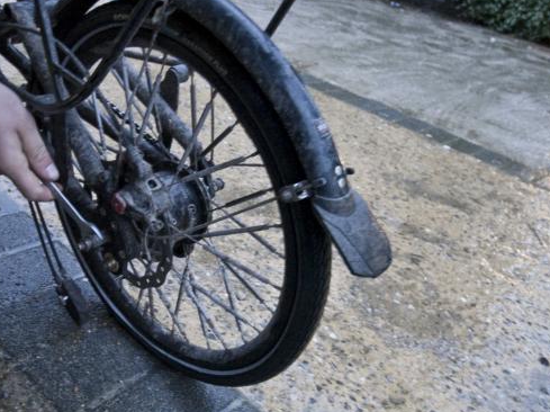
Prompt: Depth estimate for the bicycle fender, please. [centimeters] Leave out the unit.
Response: 77.7

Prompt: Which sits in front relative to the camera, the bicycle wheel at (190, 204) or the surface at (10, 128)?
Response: surface at (10, 128)

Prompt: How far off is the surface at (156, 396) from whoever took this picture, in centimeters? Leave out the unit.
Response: 101.6

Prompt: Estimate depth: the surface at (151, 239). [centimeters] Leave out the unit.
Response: 95.7

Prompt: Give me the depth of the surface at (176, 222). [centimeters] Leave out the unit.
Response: 92.7

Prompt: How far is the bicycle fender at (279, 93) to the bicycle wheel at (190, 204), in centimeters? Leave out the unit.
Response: 21.8

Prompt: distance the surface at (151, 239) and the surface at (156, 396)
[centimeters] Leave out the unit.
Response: 23.1

